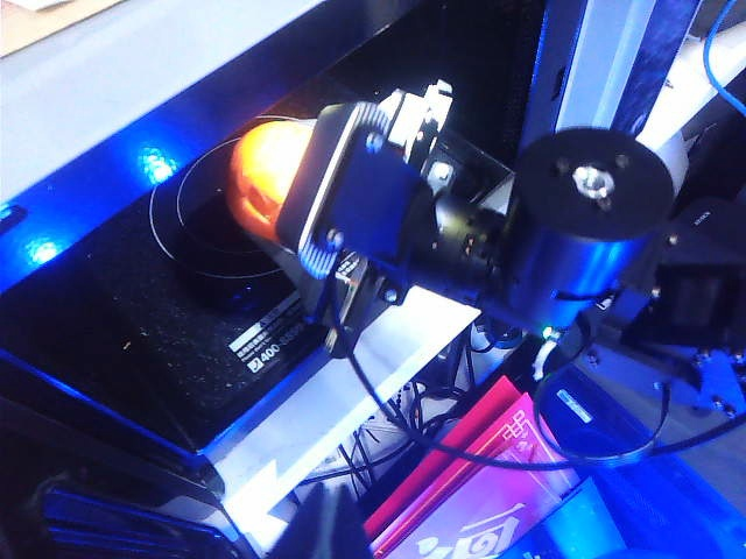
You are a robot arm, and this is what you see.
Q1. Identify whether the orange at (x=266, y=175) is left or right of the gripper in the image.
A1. left

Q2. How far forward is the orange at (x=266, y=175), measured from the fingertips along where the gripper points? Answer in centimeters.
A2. approximately 23.4 cm

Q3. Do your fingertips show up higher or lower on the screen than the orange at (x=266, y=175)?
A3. lower

